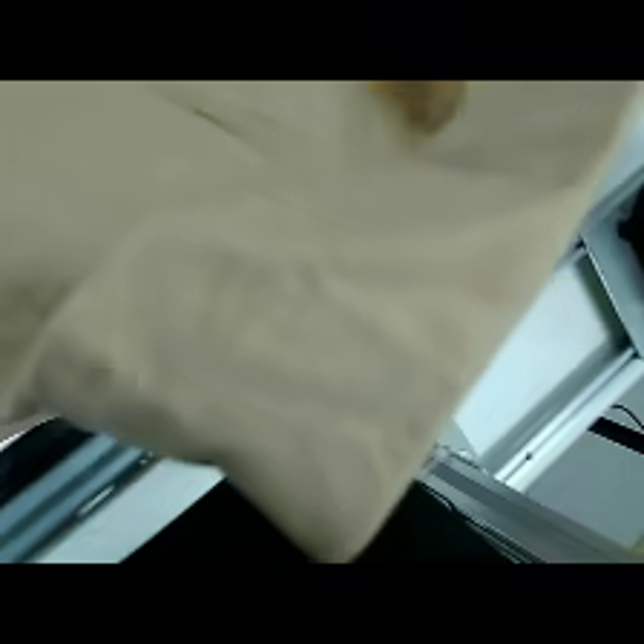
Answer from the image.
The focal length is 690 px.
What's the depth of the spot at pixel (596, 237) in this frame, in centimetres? 58.8 centimetres.
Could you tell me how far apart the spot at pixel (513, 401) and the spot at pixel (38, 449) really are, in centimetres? 37.9 centimetres.
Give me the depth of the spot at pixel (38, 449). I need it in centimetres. 44.5 centimetres.
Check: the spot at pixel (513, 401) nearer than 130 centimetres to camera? Yes.
